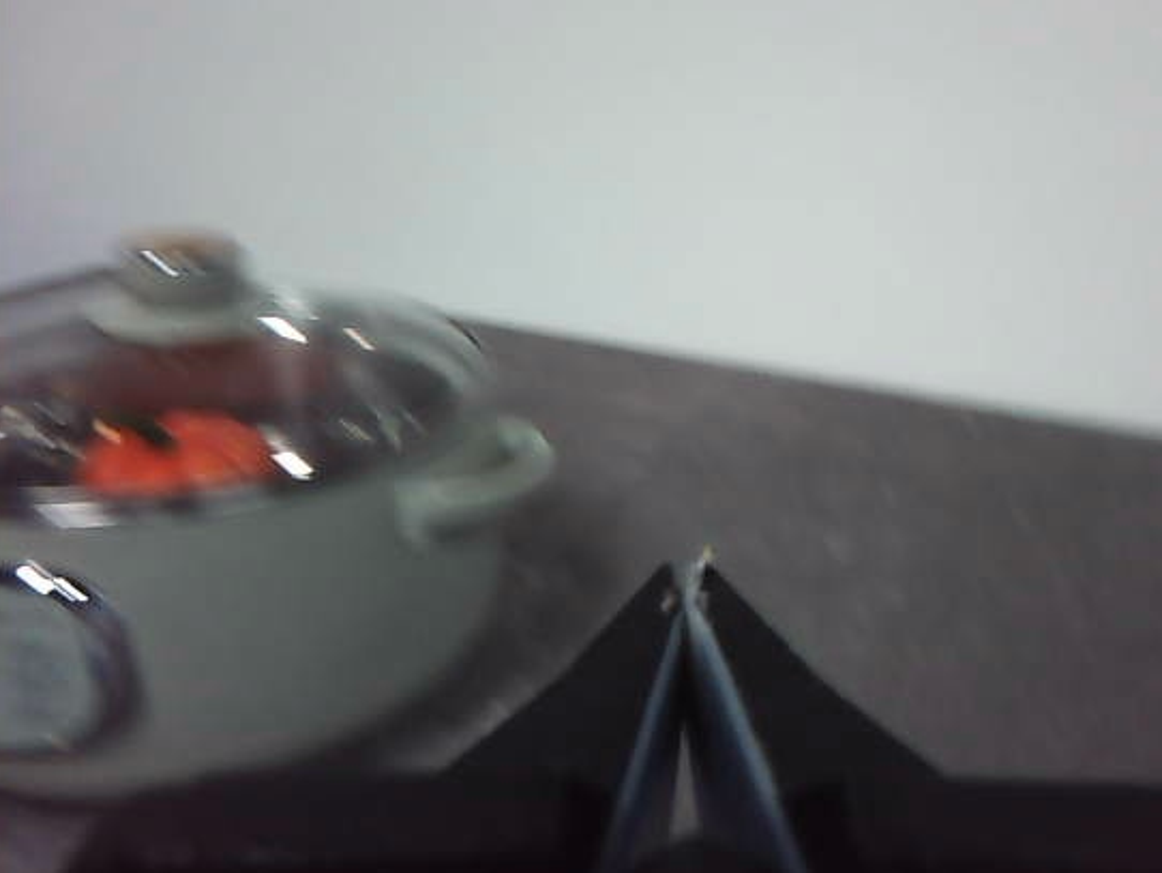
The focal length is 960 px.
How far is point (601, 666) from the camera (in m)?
0.098
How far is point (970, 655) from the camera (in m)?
0.481
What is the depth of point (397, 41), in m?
0.857
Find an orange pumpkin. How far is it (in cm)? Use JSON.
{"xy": [179, 453], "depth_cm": 40.2}
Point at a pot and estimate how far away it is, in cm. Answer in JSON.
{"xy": [243, 601], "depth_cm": 32.6}
